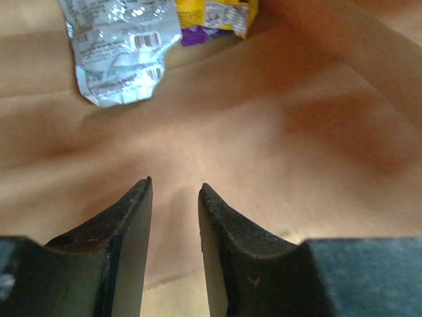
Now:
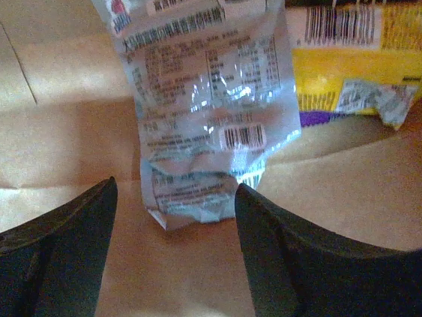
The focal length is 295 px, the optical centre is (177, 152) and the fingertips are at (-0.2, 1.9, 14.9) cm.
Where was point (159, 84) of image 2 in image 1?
[86, 5]
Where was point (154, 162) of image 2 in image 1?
[86, 65]
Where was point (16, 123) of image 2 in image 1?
out of view
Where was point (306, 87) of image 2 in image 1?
[183, 6]
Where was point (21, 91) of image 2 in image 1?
out of view
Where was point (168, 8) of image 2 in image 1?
out of view
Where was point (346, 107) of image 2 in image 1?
[211, 23]
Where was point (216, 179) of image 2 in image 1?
[131, 72]
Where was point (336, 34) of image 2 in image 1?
out of view
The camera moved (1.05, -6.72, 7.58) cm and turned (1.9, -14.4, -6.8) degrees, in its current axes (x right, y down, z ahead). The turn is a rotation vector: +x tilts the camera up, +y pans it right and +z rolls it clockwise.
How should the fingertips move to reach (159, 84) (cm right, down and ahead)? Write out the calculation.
Same point in image 1: (86, 5)
Lens distortion: small
Without the rotation = (86, 5) rotated by (-1.9, 14.4, 6.8) degrees = (180, 17)
Shift in y = 17 − 84 = -67 px
Pixels from centre = 17 − 152 = -135 px
Depth = (focal length × move down − pixels from centre × move ahead) / shift = (295 × (-6.72) − (-135) × 7.58) / (-67) = (-1982.4 − (-1023.3)) / (-67) = -959.1 / (-67) = 14.3 cm
Right of the camera = (x − centre x) × depth / focal length = (159 − 177) × 14.3 / 295 = -0.9 cm
Down from the camera = (y − centre y) × depth / focal length = (84 − 152) × 14.3 / 295 = -3.3 cm
From the fingertips = (right, down, depth) − fingertips = (-0.9, -3.3, 14.3) − (-0.2, 1.9, 14.9) = (-0.7, -5.2, -0.6) cm
If I closed now, would that point be between the fingertips? no
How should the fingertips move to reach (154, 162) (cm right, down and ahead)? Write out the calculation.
Same point in image 1: (86, 65)
Lens distortion: small
Without the rotation = (86, 65) rotated by (-1.9, 14.4, 6.8) degrees = (173, 73)
Shift in y = 73 − 162 = -89 px
Pixels from centre = 73 − 152 = -79 px
Depth = (focal length × move down − pixels from centre × move ahead) / shift = (295 × (-6.72) − (-79) × 7.58) / (-89) = (-1982.4 − (-598.82)) / (-89) = -1383.58 / (-89) = 15.5 cm
Right of the camera = (x − centre x) × depth / focal length = (154 − 177) × 15.5 / 295 = -1.2 cm
Down from the camera = (y − centre y) × depth / focal length = (162 − 152) × 15.5 / 295 = 0.5 cm
From the fingertips = (right, down, depth) − fingertips = (-1.2, 0.5, 15.5) − (-0.2, 1.9, 14.9) = (-1.0, -1.4, 0.6) cm
If I closed now, would that point be between the fingertips? maybe
